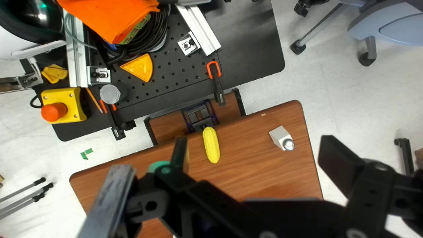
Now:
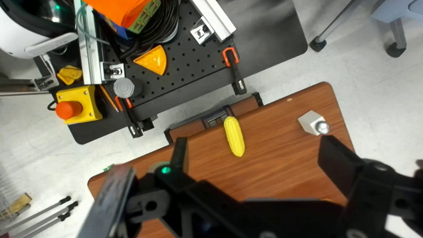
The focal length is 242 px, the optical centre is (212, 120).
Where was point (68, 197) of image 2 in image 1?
[43, 178]
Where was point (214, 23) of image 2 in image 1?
[201, 38]
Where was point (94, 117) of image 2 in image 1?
[79, 119]
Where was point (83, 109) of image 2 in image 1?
[68, 111]
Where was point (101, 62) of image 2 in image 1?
[88, 66]
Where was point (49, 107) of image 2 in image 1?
[32, 104]
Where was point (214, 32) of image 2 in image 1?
[200, 47]
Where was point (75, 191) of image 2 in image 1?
[50, 173]
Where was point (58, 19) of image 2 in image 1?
[44, 17]
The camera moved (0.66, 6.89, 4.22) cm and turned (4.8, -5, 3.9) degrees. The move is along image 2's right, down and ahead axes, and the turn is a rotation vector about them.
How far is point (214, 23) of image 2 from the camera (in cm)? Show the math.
Match in image 1: (201, 38)
Lens distortion: small
Without the rotation = (201, 38) rotated by (-4.8, 5, -3.9) degrees = (217, 60)
Disparity in y = 60 - 23 = 37 px
Pixels from centre = 60 - 120 = -60 px
Depth = (focal length × move down - pixels from centre × move ahead) / disparity = (242 × 6.89 - (-60) × 4.22) / 37 = (1667.38 - (-253.2)) / 37 = 1920.58 / 37 = 51.9 cm
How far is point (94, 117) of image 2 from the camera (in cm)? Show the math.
Match in image 1: (79, 119)
Lens distortion: small
Without the rotation = (79, 119) rotated by (-4.8, 5, -3.9) degrees = (106, 147)
Disparity in y = 147 - 117 = 30 px
Pixels from centre = 147 - 120 = 27 px
Depth = (focal length × move down - pixels from centre × move ahead) / disparity = (242 × 6.89 - 27 × 4.22) / 30 = (1667.38 - 113.94) / 30 = 1553.44 / 30 = 51.8 cm
